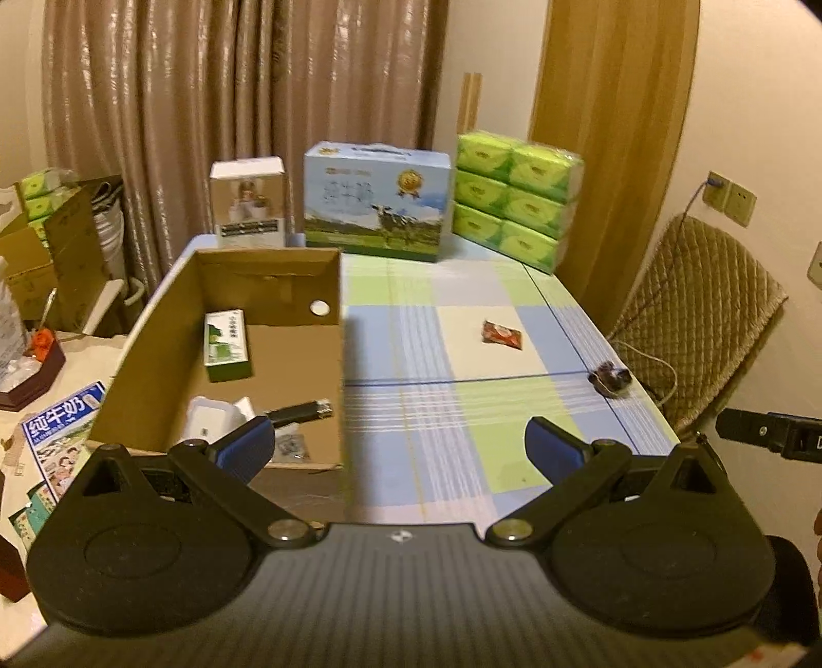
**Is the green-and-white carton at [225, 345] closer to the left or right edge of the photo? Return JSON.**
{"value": "left"}

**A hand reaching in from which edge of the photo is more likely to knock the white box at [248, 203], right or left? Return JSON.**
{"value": "left"}

